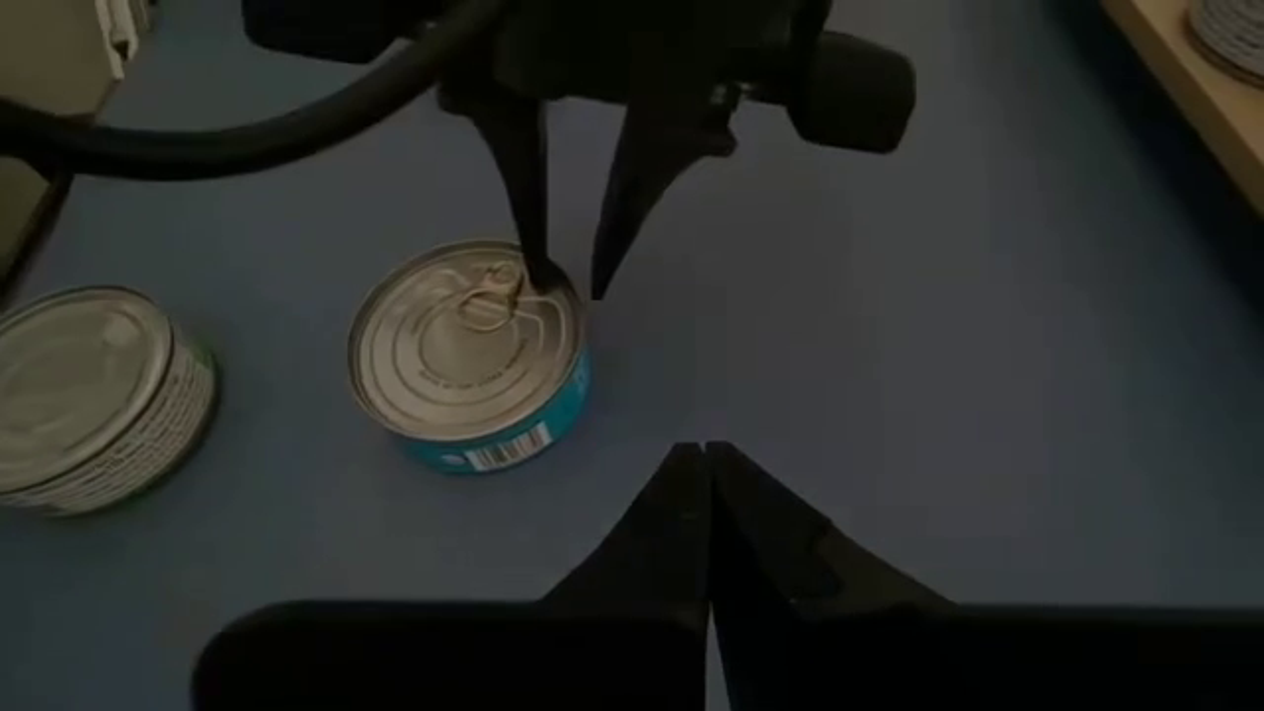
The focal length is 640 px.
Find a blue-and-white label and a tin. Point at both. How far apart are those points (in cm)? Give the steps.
Blue-and-white label: at (480, 455), depth ≈ 22.4 cm
Tin: at (467, 352), depth ≈ 23.0 cm
Gap across the image ≈ 3.6 cm
Depth gap = 23.0 − 22.4 = 0.6 cm
Total distance = √(gap across the image² + depth gap²) = √(3.6² + 0.6²) = 3.6 cm
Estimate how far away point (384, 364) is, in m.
0.23
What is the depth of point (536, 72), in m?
0.17
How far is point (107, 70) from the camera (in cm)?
37.7
